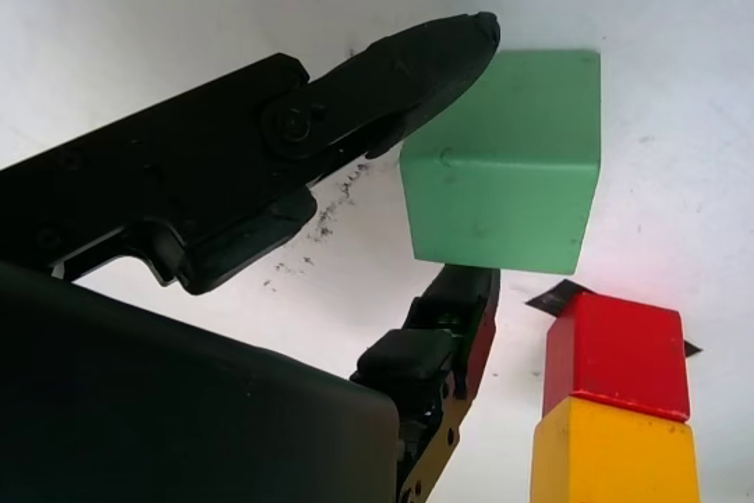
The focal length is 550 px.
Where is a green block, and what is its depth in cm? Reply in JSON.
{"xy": [501, 172], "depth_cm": 13.2}
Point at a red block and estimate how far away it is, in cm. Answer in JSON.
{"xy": [615, 350], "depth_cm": 22.8}
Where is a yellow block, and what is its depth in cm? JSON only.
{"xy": [615, 471], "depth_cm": 20.4}
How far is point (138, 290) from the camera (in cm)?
34.9
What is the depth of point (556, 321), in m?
0.265
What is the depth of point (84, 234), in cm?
7.3
